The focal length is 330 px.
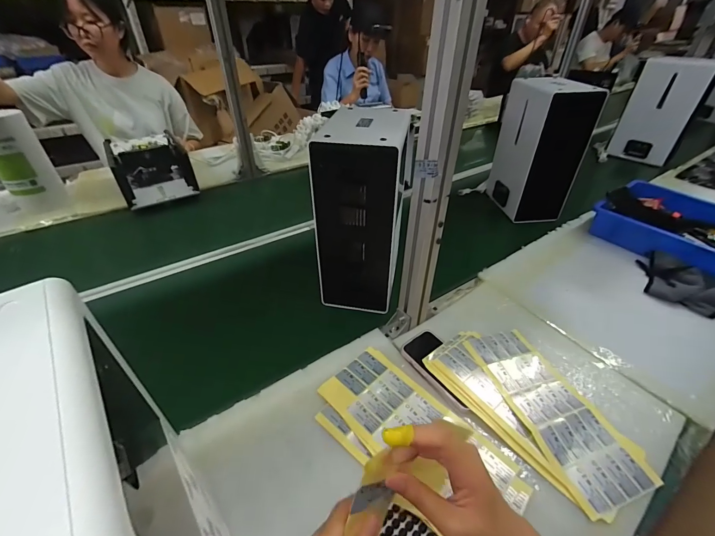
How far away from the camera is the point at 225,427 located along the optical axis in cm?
47.9

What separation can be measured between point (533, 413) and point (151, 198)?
1170mm

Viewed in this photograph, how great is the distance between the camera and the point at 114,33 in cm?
118.9

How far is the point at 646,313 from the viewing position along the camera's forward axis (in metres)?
0.763

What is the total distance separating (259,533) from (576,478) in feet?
1.343

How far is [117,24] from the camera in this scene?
3.953ft

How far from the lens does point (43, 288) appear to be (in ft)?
0.683

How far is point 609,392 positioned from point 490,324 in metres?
0.208

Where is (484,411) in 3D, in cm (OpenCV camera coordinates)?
(19.3, 21.7, 50.0)

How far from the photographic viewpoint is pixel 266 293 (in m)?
0.684

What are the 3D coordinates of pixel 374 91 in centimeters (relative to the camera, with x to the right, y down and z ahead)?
(9.8, -102.7, 192.5)

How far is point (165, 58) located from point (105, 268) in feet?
5.457

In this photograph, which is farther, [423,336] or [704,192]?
[704,192]

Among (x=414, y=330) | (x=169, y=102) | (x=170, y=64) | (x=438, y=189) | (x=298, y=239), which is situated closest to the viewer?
(x=438, y=189)

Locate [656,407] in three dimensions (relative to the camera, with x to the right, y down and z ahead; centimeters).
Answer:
(46.2, 21.7, 51.2)

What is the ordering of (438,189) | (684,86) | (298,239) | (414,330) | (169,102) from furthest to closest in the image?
(169,102) → (684,86) → (298,239) → (414,330) → (438,189)

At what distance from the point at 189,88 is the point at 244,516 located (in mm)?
2385

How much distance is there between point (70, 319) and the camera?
0.645 ft

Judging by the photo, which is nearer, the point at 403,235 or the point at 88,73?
the point at 403,235

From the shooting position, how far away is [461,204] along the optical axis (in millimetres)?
1139

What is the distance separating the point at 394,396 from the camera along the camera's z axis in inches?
20.56

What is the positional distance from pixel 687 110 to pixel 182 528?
1758mm

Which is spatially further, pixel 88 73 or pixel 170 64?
pixel 170 64
